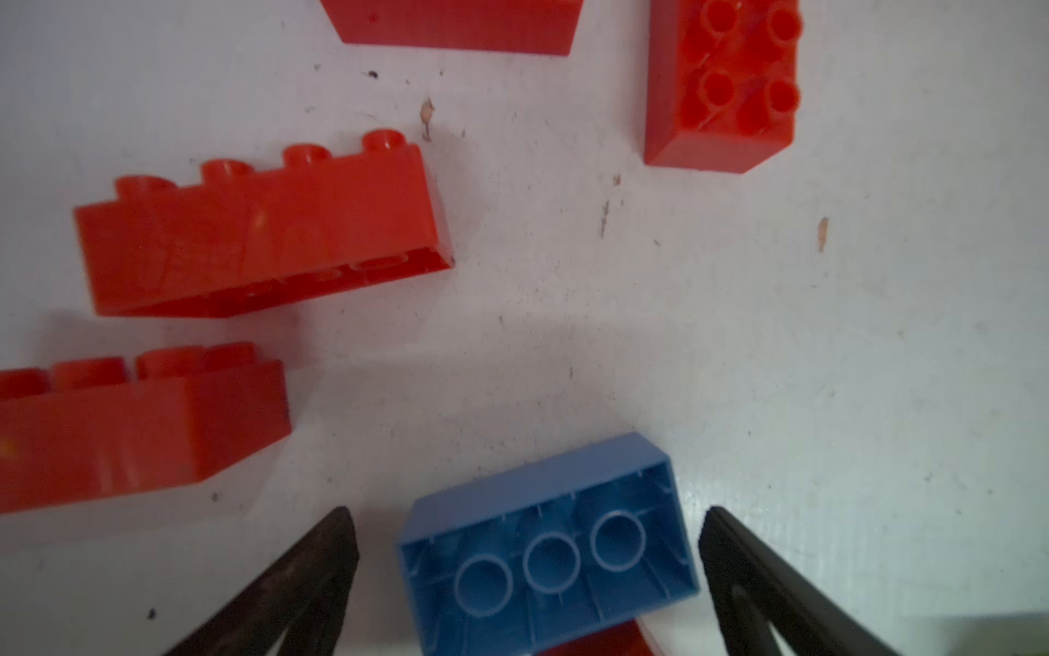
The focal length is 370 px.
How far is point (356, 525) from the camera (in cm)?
10.1
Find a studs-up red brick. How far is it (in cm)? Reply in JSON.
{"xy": [508, 25], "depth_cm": 9.5}
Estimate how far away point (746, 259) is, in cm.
11.1
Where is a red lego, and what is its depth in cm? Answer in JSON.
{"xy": [723, 46], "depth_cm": 9.0}
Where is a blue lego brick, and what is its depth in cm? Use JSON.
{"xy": [537, 554], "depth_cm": 8.9}
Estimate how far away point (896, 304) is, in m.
0.116
